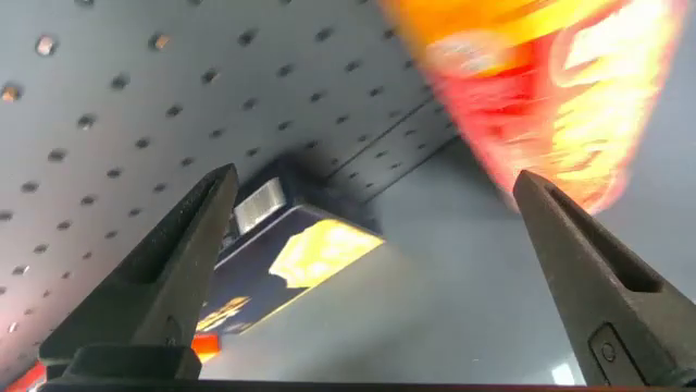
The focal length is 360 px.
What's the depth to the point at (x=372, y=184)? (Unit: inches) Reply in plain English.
Measured from the camera, the point at (x=372, y=184) is 11 in away.
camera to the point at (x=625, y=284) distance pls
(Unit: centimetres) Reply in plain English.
The distance from the camera to the point at (x=625, y=284) is 8 cm.
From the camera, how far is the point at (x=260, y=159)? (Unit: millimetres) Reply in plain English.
Measured from the camera, the point at (x=260, y=159) is 208 mm away.
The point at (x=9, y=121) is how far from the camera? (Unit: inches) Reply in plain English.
Relative to the camera, the point at (x=9, y=121) sits at a depth of 6 in.
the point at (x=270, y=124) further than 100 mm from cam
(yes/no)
Yes
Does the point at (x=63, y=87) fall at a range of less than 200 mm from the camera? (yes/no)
Yes
